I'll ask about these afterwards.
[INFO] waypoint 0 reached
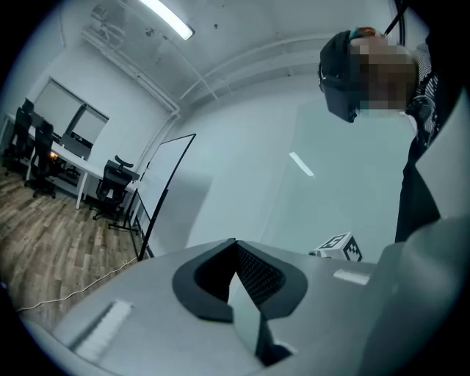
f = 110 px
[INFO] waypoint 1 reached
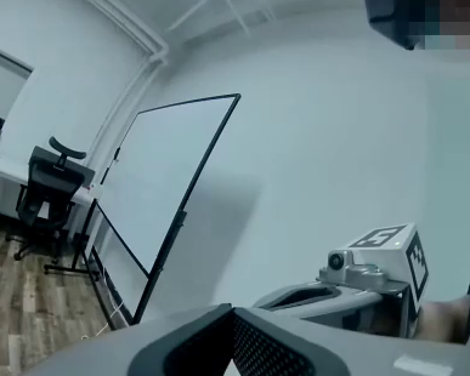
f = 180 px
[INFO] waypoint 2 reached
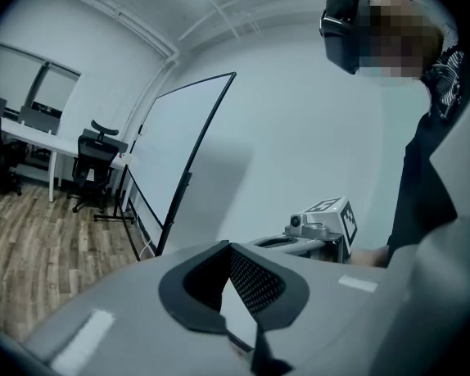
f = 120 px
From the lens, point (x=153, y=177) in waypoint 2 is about 27.6 inches away.
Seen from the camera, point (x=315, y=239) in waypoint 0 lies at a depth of 20.1 inches.
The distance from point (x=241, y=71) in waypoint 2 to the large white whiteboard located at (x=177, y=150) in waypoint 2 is 48.1 inches.
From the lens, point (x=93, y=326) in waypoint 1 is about 36.0 inches away.
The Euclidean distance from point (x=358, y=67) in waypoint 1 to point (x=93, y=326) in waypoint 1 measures 102.8 inches.
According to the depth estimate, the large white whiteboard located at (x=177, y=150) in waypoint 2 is 23.9 inches from the camera.
